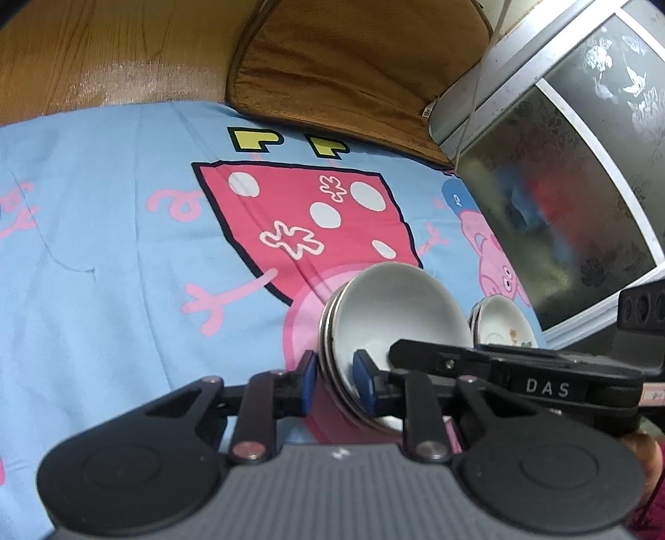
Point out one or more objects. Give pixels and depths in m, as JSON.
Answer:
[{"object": "brown cushion", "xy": [353, 62], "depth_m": 0.337}, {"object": "blue cartoon-print sheet", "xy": [104, 249], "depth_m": 0.143}]

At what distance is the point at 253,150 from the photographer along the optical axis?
0.252 meters

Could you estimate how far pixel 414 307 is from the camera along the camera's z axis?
0.188 meters

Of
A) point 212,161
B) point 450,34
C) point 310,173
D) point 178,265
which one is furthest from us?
point 450,34

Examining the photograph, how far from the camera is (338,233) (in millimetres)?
250

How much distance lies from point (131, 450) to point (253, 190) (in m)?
0.211

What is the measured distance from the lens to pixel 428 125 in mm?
525

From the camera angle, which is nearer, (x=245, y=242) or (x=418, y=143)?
(x=245, y=242)

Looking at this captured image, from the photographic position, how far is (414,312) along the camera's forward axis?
0.618 feet

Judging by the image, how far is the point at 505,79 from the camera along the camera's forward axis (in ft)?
1.428

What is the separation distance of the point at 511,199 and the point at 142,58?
63.4 centimetres

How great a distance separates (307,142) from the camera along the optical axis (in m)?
0.301

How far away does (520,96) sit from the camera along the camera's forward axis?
432mm

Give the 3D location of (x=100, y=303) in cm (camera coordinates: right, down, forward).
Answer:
(-13.0, 1.0, 12.9)

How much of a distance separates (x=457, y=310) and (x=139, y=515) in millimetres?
188

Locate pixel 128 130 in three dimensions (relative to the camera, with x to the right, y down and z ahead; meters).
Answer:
(-0.180, -0.132, 0.191)

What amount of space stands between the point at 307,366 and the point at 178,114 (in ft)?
0.861

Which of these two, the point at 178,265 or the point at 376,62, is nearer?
the point at 178,265
